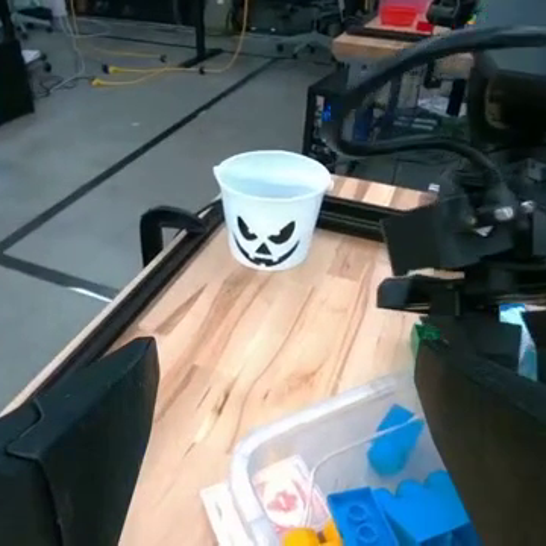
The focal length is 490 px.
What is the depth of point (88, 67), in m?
4.407
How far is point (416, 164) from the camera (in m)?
2.586
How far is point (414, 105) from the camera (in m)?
2.968
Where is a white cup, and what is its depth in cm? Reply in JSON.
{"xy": [273, 182], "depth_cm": 68.4}
